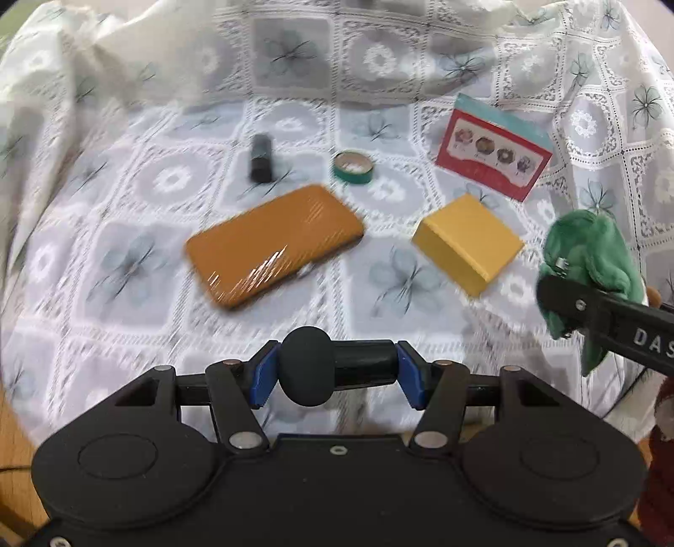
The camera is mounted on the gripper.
If an object sitting exactly at the photo's centre swapped places with the yellow box near <468, 242>, which way would that object move, left or right?
Right.
With the gripper at the image centre, which of its sides is less likely to bump the yellow box near <468, 242>, left or right?
Left.
